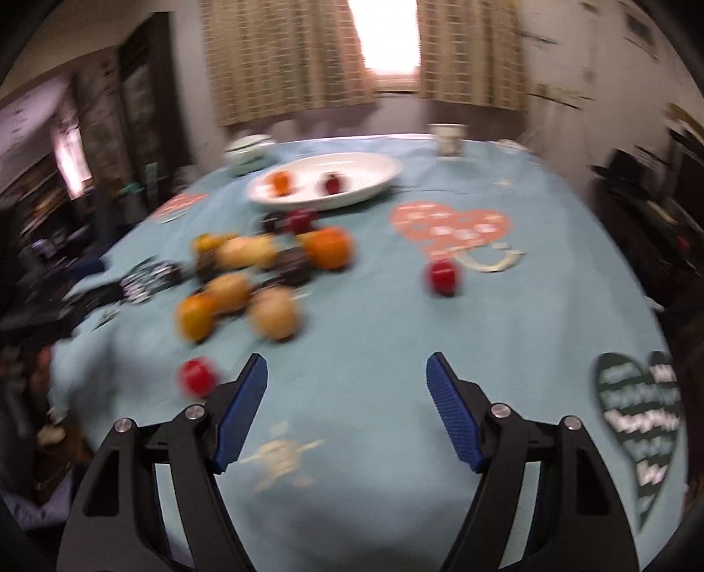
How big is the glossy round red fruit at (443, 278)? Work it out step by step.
True size ≈ 3.1 cm
Opposite edges: (443, 259), (443, 295)
Size in pixels = 295 - 259 = 36 px
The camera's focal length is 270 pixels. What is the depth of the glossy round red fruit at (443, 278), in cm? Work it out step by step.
Distance = focal length · true size / size in pixels = 270 · 3.1 / 36 = 23.2 cm
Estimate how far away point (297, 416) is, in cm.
16.4
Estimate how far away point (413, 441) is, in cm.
14.1
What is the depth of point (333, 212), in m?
0.368
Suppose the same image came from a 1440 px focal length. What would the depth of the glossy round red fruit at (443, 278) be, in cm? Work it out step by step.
Distance = focal length · true size / size in pixels = 1440 · 3.1 / 36 = 124.0 cm
